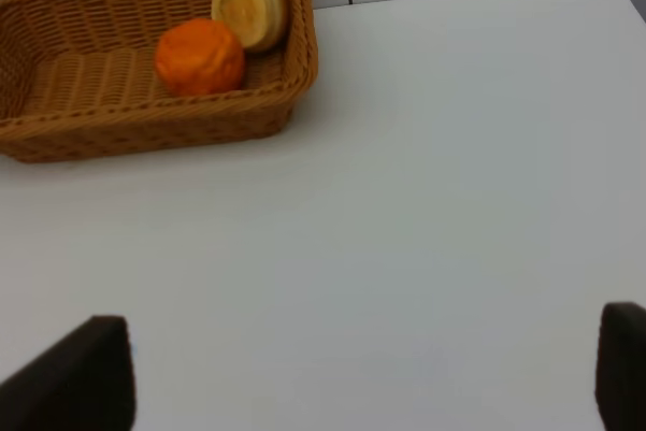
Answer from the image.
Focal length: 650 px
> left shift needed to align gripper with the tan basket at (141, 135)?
Yes.
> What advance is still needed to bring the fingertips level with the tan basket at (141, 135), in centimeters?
About 39.4 cm.
